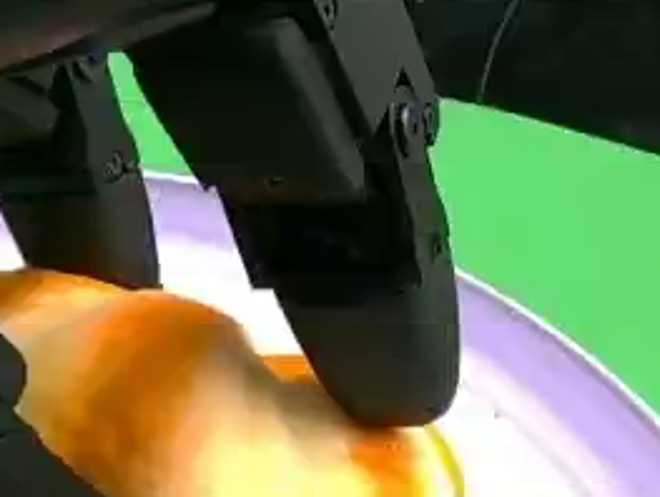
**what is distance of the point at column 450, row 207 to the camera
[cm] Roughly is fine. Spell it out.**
thirty-six centimetres

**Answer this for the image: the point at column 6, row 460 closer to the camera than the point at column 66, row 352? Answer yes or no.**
yes

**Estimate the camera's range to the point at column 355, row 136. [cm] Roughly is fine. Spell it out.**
twelve centimetres

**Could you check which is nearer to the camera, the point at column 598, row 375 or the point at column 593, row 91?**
the point at column 598, row 375

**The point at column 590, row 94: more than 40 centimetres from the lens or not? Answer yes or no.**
yes

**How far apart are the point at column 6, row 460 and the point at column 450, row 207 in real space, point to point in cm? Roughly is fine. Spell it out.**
twenty-eight centimetres

